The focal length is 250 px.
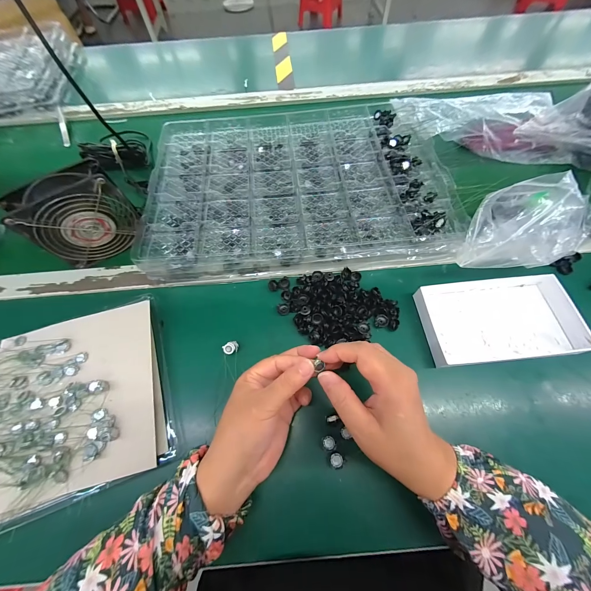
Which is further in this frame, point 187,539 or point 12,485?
point 12,485

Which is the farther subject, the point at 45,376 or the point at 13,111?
the point at 13,111

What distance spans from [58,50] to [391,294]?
990mm

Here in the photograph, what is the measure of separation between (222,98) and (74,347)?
23.35 inches

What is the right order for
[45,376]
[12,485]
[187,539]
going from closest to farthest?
1. [187,539]
2. [12,485]
3. [45,376]

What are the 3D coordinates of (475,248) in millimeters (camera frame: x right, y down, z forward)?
(221, -58, 310)

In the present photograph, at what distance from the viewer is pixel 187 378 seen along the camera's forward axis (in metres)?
0.310

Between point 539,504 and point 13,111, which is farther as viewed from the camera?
point 13,111

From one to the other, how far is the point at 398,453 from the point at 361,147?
0.452 metres

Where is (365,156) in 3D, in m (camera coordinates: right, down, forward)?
(0.118, -0.234, 0.426)

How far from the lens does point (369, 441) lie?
0.191m

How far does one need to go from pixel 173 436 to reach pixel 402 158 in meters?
0.496

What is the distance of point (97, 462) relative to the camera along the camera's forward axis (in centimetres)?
25.6

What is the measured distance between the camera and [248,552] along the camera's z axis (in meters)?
0.242

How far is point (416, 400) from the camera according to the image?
196 millimetres

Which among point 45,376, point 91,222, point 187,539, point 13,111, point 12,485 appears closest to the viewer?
point 187,539

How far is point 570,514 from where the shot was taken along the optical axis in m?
0.199

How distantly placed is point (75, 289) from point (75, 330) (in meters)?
0.087

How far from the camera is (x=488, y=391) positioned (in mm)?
292

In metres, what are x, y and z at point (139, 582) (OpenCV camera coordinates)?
(-0.110, 0.203, 0.178)

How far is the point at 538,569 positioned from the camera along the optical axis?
179 mm

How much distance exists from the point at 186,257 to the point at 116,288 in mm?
119

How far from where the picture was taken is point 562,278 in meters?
0.355
